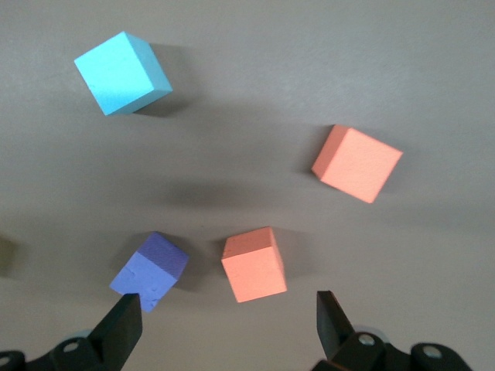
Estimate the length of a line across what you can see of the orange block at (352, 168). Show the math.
Real span ≈ 5.9 cm
Edges: (342, 190), (369, 136)
Span in pixels = sqrt((369 - 342)^2 + (190 - 136)^2) = 60 px
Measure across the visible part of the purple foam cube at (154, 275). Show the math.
Real span ≈ 5.8 cm
Edges: (131, 257), (170, 288)
Span in pixels = sqrt((170 - 131)^2 + (288 - 257)^2) = 50 px
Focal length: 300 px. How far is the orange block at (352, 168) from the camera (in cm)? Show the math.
Depth = focal length * real span / span in pixels = 300 * 5.9 / 60 = 29.5 cm
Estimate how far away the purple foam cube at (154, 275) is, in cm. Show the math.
Depth = focal length * real span / span in pixels = 300 * 5.8 / 50 = 34.8 cm
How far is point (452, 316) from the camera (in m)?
0.408
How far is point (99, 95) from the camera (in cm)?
29.4
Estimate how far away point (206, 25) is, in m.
0.327
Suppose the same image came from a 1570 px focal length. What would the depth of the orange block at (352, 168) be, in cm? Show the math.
Depth = focal length * real span / span in pixels = 1570 * 5.9 / 60 = 154.4 cm
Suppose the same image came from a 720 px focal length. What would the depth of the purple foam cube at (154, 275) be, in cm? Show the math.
Depth = focal length * real span / span in pixels = 720 * 5.8 / 50 = 83.5 cm
